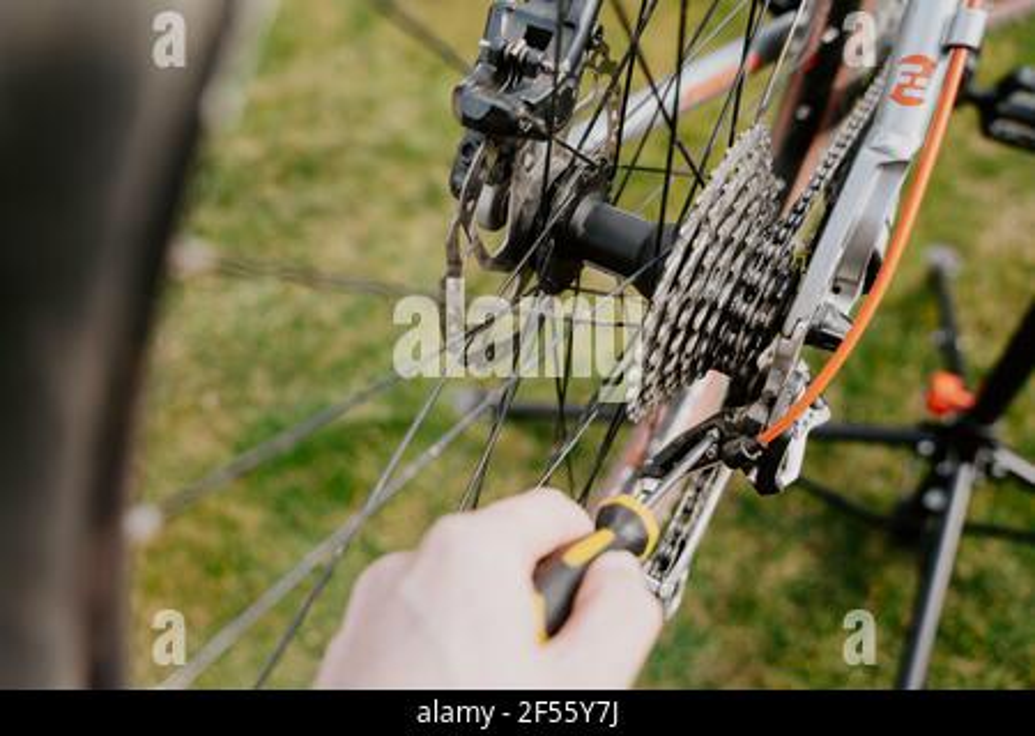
For this image, determine the depth of the screwdriver located at (608, 537). In cm, please. Answer in JSON.
Answer:
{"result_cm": 76.2}
